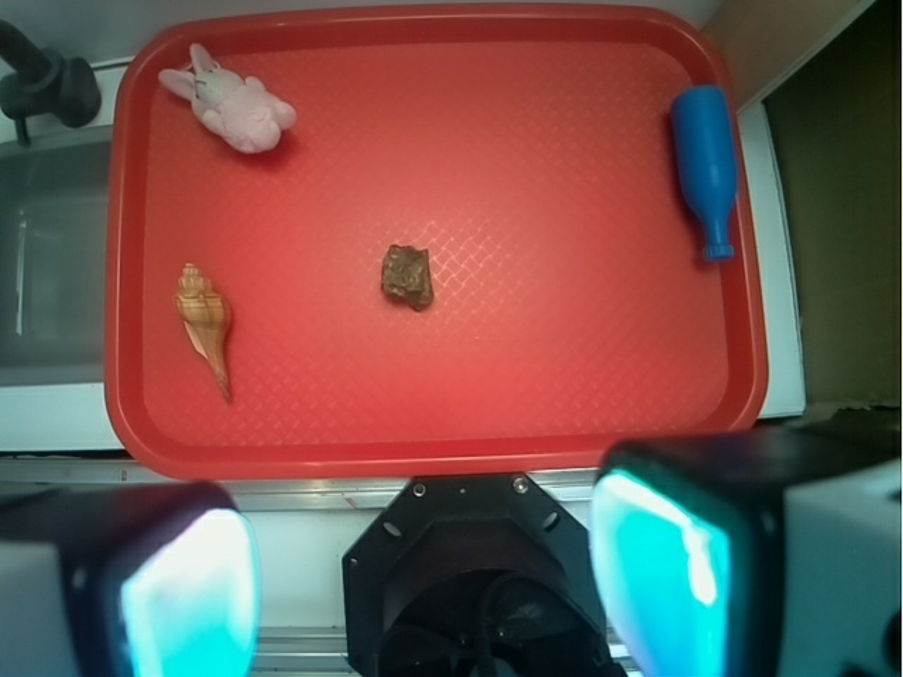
Question: How about the rock, does it exceed 70 millimeters across?
A: No
B: Yes
Answer: A

Question: For this image, determine the depth of the rock.
A: 136 millimeters
B: 272 millimeters
Answer: B

Question: What's the z-distance of the tray from the camera?
A: 29 millimeters
B: 62 millimeters
C: 135 millimeters
D: 291 millimeters
Answer: D

